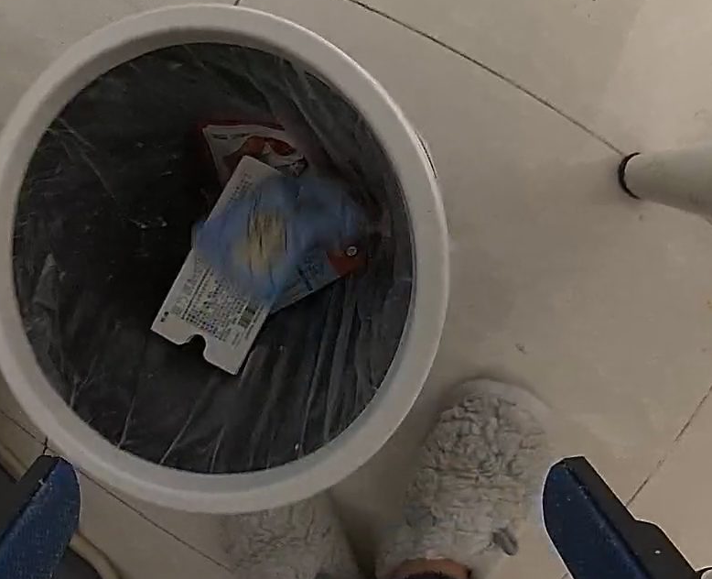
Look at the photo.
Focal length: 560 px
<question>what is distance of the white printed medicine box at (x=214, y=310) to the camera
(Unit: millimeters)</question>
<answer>367 mm</answer>
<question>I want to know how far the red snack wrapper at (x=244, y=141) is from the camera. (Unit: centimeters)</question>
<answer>36.8 cm</answer>
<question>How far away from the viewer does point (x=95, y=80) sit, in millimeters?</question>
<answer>245 mm</answer>
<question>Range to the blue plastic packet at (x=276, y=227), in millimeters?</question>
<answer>349 mm</answer>
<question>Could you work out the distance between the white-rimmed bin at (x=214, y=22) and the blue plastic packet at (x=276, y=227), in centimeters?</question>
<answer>15.4 cm</answer>
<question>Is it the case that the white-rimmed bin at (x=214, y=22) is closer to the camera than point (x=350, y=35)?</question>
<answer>yes</answer>
